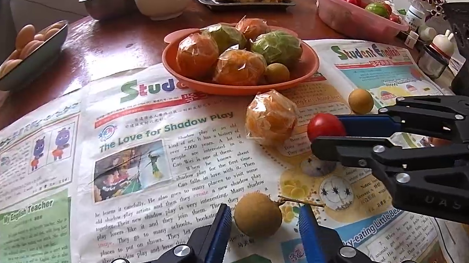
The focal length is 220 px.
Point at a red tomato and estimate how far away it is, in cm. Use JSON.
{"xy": [324, 126], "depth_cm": 14.6}
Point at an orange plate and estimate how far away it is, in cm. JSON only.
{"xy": [299, 70], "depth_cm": 20.9}
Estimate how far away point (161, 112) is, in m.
0.164
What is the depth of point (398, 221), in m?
0.140
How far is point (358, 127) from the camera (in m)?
0.152
